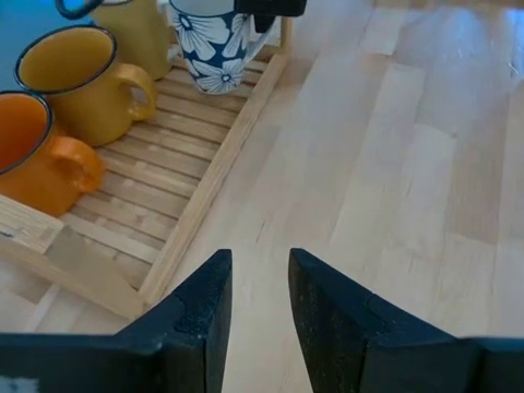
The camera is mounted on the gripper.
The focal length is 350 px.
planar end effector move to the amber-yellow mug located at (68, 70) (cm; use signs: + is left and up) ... [+19.4, +5.8]
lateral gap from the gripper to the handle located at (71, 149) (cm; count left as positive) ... +15.1
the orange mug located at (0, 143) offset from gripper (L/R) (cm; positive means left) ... +24.0
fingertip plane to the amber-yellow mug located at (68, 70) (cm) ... 33.6
